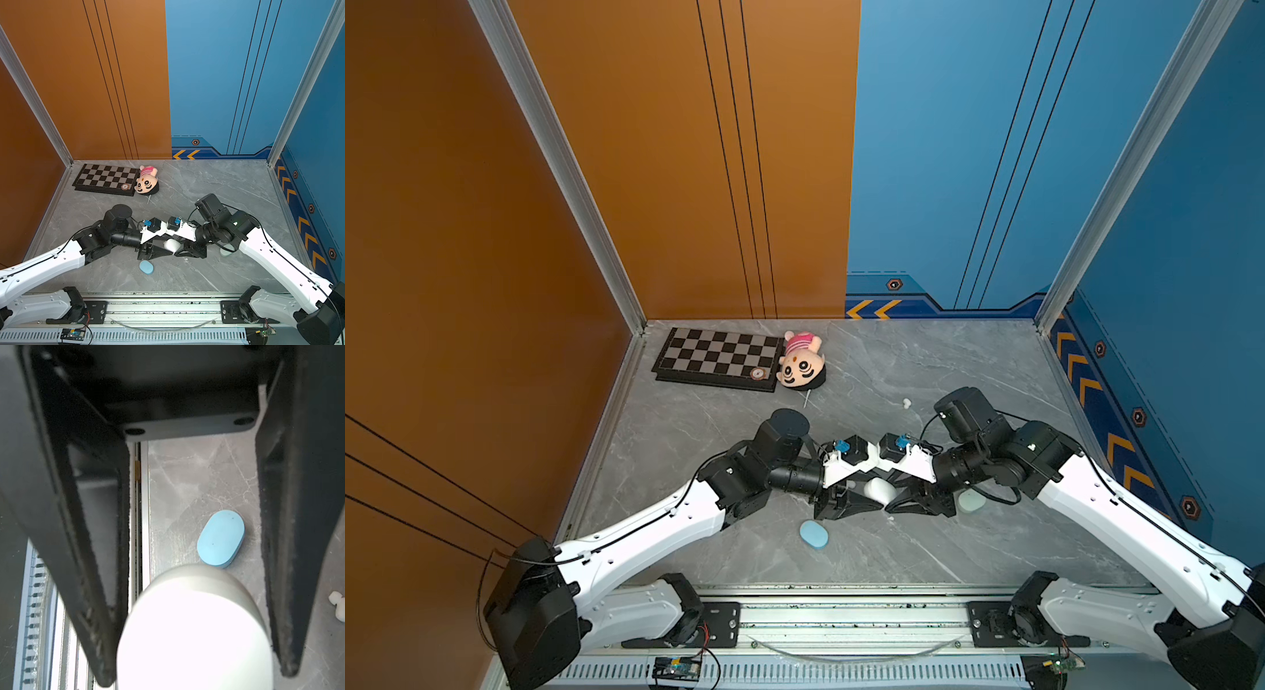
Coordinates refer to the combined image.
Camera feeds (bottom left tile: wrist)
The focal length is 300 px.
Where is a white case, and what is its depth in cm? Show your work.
Location: (193, 669)
Edge pixels: (117, 676), (273, 676)
Span in the image = 273 - 117 = 156 px
Physical span: about 3.9 cm
Depth = focal length * physical span / span in the image = 300 * 3.9 / 156 = 7.5 cm
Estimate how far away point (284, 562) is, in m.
0.072
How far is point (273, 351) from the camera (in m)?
0.068
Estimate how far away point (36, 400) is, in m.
0.058
